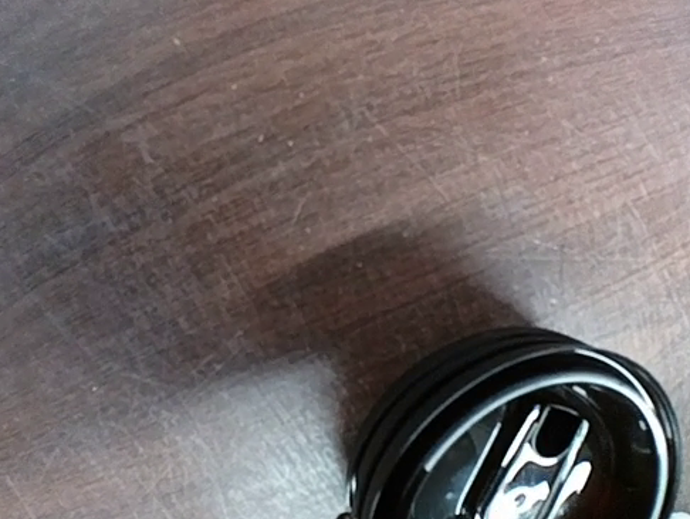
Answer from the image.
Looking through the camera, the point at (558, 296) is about 13.8 centimeters away.
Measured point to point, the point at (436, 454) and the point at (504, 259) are 6.5 centimeters apart.
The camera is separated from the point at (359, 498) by 10.2 centimeters.
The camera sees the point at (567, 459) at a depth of 11.0 centimeters.
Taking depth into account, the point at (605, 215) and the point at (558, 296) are 3.1 centimeters apart.
